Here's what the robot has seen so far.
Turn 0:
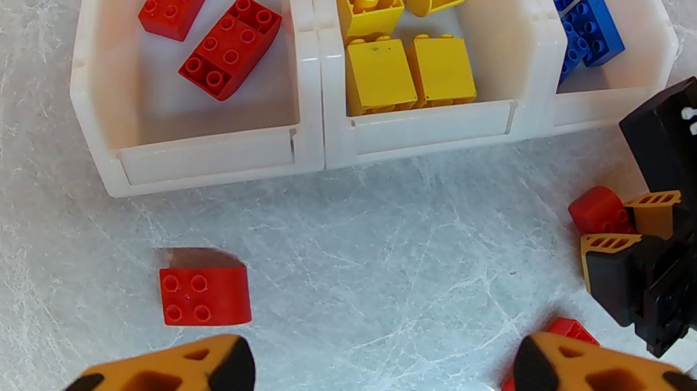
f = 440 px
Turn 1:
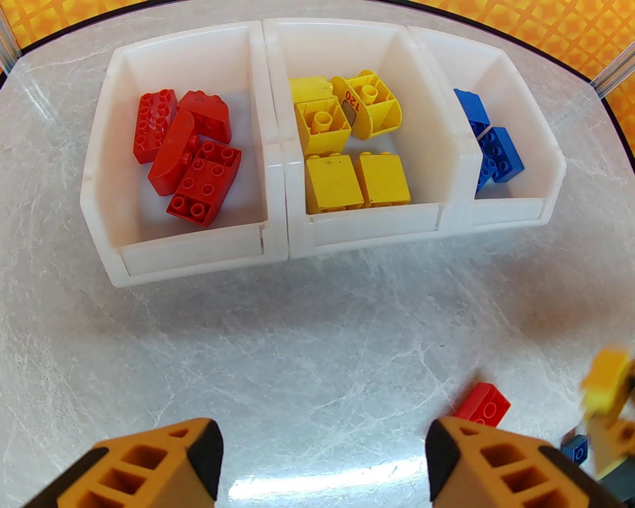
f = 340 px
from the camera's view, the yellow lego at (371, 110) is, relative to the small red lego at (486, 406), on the left.
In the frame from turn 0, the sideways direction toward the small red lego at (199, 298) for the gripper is left.
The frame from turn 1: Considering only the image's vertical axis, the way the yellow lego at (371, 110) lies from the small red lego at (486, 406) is up.
